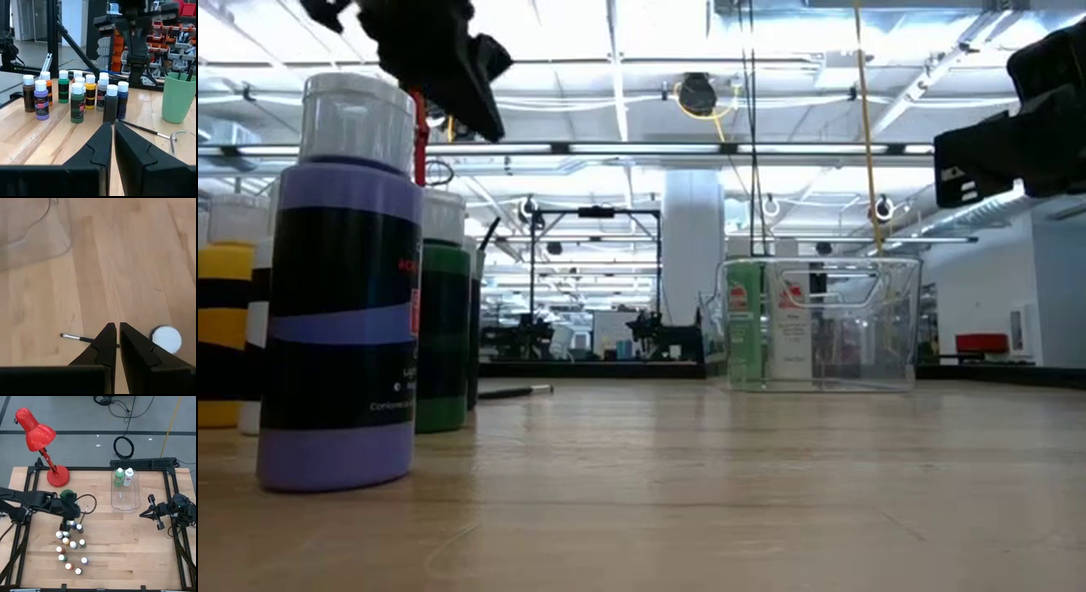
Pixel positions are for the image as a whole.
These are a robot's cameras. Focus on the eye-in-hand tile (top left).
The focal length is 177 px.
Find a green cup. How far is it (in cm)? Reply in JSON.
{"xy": [179, 98], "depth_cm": 43.8}
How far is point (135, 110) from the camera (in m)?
0.54
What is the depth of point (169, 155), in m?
0.06
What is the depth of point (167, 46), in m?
2.10
